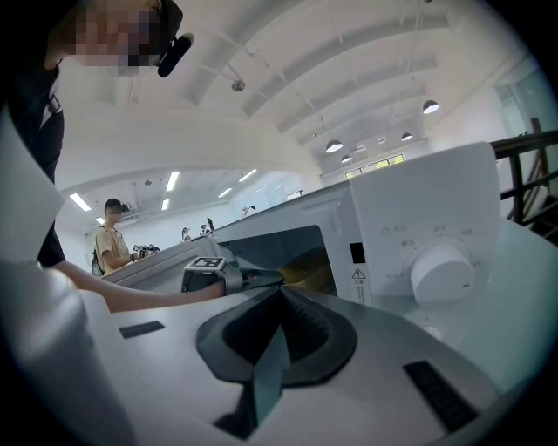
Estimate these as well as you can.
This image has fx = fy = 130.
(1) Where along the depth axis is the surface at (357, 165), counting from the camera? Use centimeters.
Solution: 523 centimeters
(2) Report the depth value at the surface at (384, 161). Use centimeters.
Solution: 470 centimeters
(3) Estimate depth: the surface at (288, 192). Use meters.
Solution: 5.26 meters
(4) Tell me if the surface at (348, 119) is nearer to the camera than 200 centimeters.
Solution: Nope
